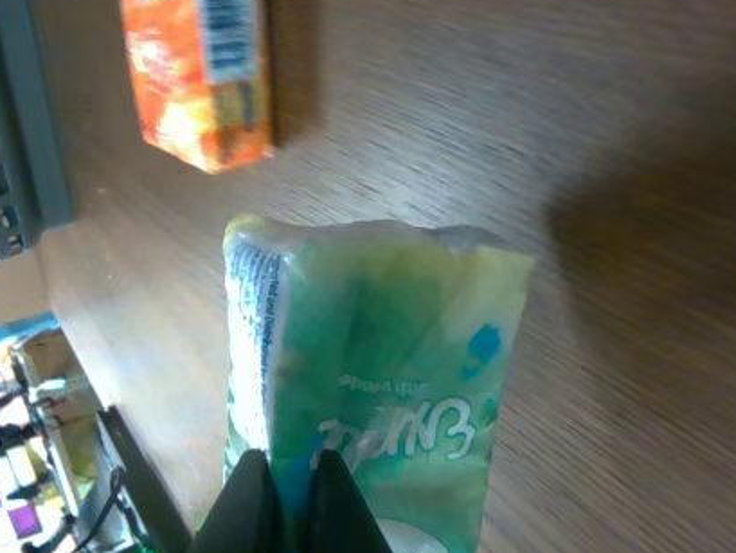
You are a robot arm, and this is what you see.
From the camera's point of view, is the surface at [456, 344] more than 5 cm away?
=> yes
